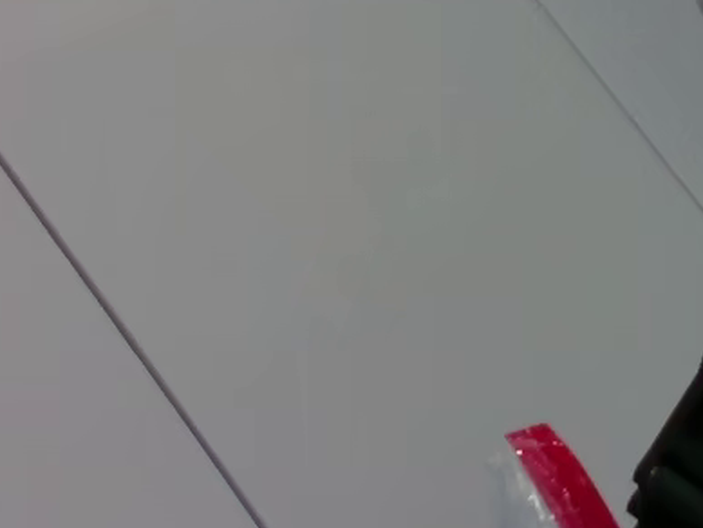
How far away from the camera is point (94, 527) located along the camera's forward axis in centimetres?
43.7

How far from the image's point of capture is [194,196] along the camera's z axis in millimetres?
518

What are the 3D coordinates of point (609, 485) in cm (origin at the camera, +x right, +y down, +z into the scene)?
(13.2, 11.3, 56.4)

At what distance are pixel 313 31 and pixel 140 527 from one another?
0.929ft

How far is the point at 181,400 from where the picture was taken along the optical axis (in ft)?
1.557

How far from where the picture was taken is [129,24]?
54.0 cm

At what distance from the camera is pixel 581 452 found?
56.4cm

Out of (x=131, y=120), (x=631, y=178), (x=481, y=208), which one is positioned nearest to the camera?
(x=131, y=120)

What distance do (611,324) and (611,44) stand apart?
8.35 inches

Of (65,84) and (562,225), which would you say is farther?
(562,225)

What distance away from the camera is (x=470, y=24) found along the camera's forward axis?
0.662 m

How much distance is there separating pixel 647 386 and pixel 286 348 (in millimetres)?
219

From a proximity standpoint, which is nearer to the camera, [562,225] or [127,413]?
[127,413]

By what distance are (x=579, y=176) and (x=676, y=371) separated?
0.416 ft

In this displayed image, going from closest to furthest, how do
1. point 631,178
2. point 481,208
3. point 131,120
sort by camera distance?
point 131,120
point 481,208
point 631,178

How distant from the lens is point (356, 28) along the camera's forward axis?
0.613 metres

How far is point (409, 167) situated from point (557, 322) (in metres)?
0.117

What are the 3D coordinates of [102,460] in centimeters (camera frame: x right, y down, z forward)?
(-9.9, 7.8, 44.8)

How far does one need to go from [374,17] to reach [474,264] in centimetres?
15.7

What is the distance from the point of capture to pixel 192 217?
513 millimetres

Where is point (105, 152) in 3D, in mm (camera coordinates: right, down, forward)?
(-112, -51, 505)

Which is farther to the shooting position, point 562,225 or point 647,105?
point 647,105

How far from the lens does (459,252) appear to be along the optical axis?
22.95 inches
